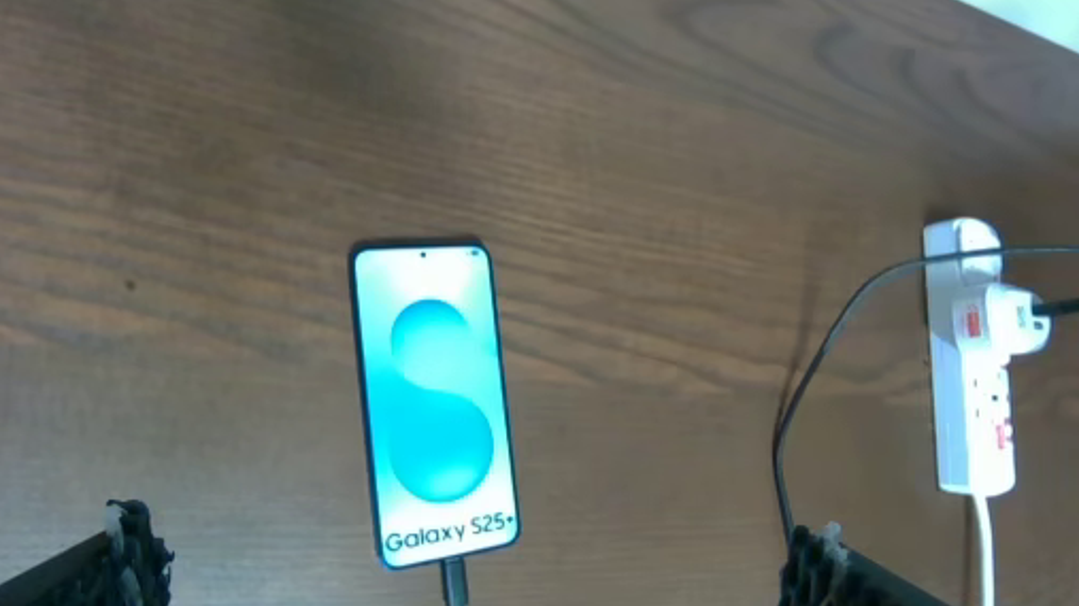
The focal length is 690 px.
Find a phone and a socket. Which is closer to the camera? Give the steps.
Phone: pixel (422, 294), depth ≈ 34.7 cm
Socket: pixel (971, 383), depth ≈ 49.8 cm
Depths: 34.7 < 49.8
Closer: phone
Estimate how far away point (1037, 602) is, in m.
0.543
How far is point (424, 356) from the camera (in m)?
0.345
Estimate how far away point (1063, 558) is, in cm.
56.2
